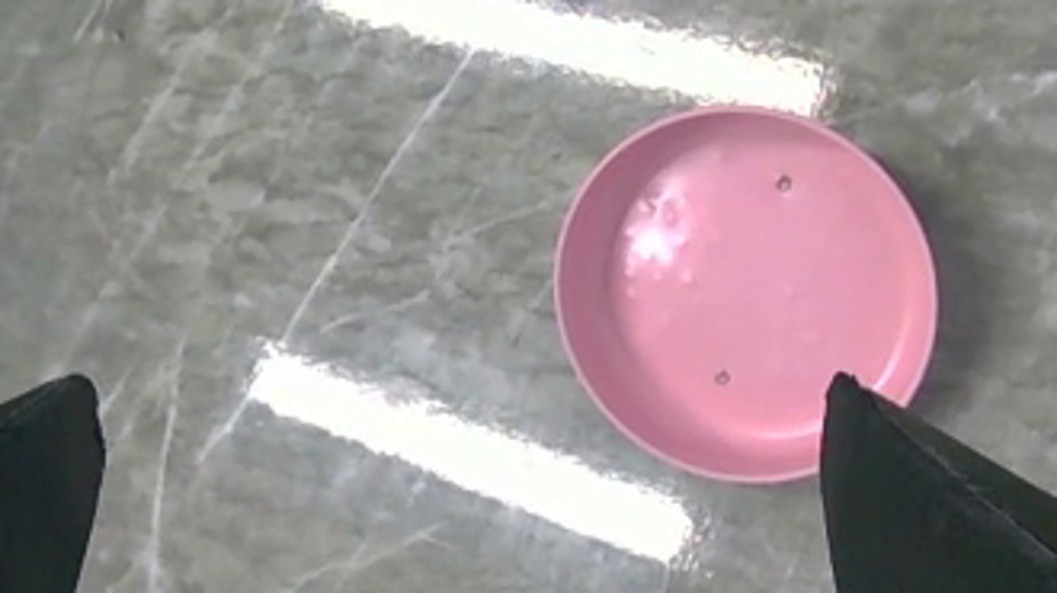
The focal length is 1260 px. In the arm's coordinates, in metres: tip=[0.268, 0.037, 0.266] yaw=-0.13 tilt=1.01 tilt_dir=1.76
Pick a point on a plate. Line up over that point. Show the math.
Plate: at (741, 267)
Going straight down, the gripper lands at: (869, 359)
Error right in the image ≈ -0.036 m
Error up in the image ≈ 0.028 m
Image right, in the arm's axes = (cos(yaw), sin(yaw)) = (cos(-0.13), sin(-0.13)) = (0.992, -0.130)
Image up, in the arm's axes = (-sin(yaw), cos(yaw)) = (0.130, 0.992)
Move = error right × image right + error up × image up = -0.036 × (0.992, -0.130) + 0.028 × (0.130, 0.992) = (-0.032, 0.032) m
Target = tip + move = (0.268, 0.037) + (-0.032, 0.032) = (0.236, 0.069) m
Length of the move = √((-0.032)² + 0.032²) = 0.045 m
Lined up before the move (within 0.02 m)? 0.045 ≥ 0.02, so no
